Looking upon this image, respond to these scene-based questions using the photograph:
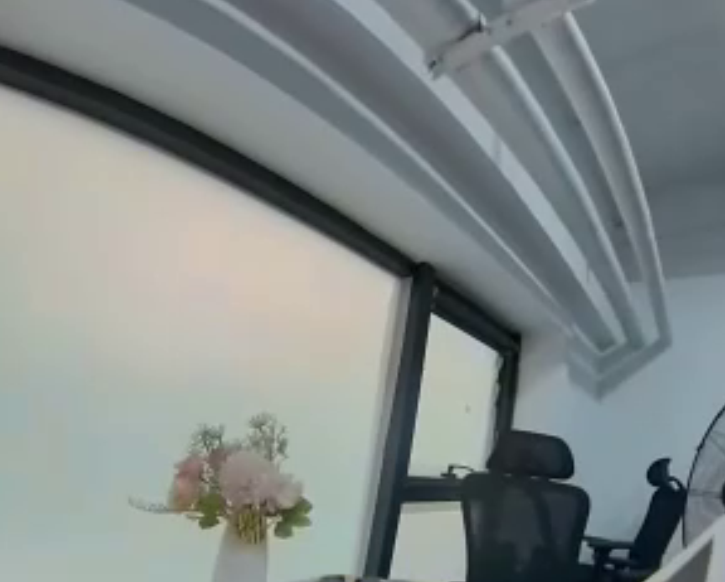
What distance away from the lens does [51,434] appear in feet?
2.180

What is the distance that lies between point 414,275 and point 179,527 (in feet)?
4.098

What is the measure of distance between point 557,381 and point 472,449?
643 mm

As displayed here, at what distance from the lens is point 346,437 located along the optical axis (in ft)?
4.112

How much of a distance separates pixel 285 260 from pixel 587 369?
2.283m

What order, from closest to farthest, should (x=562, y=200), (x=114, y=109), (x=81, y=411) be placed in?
(x=81, y=411), (x=114, y=109), (x=562, y=200)

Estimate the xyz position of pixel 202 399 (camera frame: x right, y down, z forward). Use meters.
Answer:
(-0.433, 0.278, 0.939)

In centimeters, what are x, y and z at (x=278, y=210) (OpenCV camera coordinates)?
(-27.0, -26.7, 124.5)

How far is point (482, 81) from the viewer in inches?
39.64

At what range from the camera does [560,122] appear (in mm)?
1160

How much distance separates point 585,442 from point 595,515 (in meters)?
0.543

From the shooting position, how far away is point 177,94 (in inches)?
35.45

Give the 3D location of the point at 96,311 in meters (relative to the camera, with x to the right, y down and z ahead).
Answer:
(-0.638, 0.020, 0.809)

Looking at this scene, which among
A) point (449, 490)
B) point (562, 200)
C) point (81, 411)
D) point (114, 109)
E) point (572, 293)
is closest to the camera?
point (81, 411)

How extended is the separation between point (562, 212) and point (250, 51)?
3.992 ft

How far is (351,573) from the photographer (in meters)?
1.131

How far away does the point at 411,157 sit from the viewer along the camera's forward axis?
1199mm

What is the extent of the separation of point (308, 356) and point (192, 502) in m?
0.854

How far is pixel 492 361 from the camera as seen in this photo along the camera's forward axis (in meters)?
2.016

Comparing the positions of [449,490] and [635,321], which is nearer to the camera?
[449,490]

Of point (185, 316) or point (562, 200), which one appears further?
point (562, 200)

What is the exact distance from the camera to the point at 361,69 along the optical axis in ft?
3.457
